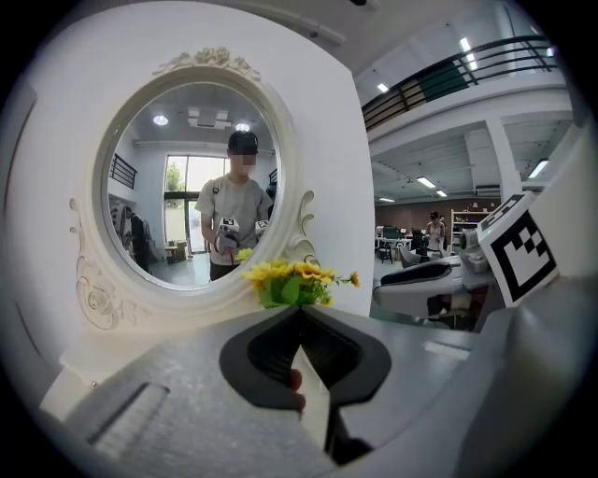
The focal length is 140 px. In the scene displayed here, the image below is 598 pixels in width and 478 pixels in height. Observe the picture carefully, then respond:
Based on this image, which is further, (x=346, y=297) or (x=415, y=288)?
(x=346, y=297)

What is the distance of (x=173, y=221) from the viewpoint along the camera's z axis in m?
0.252

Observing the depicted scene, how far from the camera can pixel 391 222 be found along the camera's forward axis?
4.921 metres

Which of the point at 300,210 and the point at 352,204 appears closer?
the point at 300,210

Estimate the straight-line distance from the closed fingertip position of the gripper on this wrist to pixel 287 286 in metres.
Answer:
0.123

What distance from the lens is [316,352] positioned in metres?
0.082

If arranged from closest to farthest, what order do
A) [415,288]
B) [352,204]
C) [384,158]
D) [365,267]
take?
[415,288] < [352,204] < [365,267] < [384,158]

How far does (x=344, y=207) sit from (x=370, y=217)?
7.27 inches

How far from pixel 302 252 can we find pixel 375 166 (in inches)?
151.73

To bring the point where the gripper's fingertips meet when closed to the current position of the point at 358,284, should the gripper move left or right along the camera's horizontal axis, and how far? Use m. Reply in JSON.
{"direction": "right", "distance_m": 0.106}

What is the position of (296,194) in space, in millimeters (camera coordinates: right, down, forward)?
(-4, -107, 341)

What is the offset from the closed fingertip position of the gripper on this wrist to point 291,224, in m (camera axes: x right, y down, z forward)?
(-0.025, -0.085, 0.229)

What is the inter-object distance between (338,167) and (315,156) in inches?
4.18

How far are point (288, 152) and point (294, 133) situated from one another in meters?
0.070

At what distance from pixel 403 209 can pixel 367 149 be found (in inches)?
221.46

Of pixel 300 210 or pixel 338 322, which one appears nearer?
pixel 338 322

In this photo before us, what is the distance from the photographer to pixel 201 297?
25.1 cm

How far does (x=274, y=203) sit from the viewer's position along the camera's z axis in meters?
0.343

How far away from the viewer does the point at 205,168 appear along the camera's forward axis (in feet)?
0.913

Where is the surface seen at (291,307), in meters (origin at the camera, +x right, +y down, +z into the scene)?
(-0.005, 0.053, 0.100)

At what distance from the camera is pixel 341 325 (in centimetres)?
7.0

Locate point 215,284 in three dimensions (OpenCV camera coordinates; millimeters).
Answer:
(-187, 106, 284)

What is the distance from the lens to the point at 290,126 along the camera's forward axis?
0.320 meters

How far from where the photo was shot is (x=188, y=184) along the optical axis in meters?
0.265

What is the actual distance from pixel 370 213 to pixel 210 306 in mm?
644

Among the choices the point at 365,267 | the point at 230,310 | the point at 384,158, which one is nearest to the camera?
the point at 230,310

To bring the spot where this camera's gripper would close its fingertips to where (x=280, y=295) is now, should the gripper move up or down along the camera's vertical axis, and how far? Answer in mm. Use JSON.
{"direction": "down", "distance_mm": 47}
